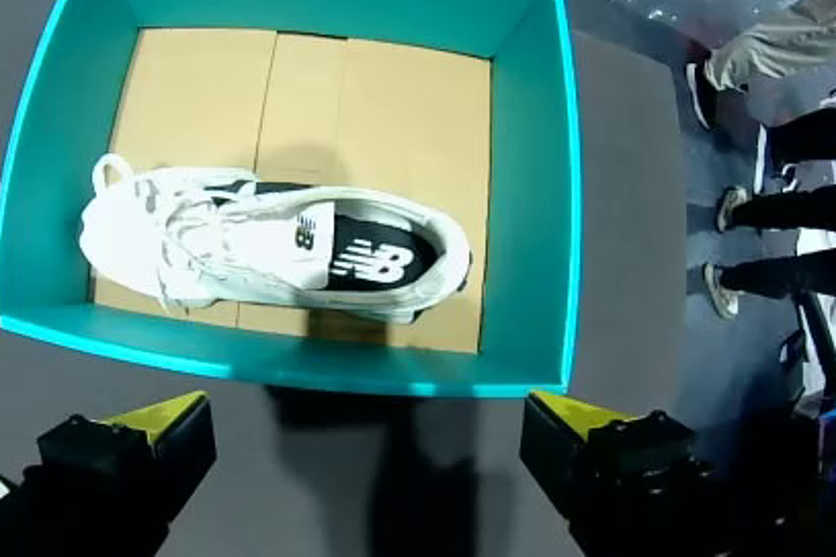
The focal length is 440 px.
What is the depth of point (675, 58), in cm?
143.6
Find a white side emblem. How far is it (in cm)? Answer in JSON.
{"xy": [363, 267], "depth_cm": 31.6}
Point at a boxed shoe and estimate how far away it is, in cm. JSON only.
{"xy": [238, 240], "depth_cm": 26.2}
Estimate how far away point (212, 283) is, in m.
0.269
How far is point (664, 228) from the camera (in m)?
0.424
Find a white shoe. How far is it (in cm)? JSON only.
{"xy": [287, 250], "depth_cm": 25.8}
